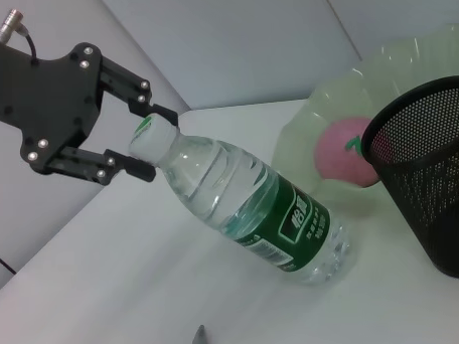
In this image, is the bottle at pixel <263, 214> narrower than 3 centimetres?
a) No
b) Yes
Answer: a)
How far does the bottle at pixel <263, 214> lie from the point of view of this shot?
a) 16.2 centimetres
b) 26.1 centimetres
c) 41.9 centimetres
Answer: c)
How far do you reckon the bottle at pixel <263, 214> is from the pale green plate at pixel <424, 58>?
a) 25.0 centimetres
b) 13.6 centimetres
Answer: a)
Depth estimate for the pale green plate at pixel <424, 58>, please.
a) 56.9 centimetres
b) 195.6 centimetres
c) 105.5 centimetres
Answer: a)
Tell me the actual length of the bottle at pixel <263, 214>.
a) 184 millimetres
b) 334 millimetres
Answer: a)
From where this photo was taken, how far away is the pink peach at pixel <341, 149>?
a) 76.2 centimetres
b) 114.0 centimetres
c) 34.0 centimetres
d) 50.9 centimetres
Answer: d)
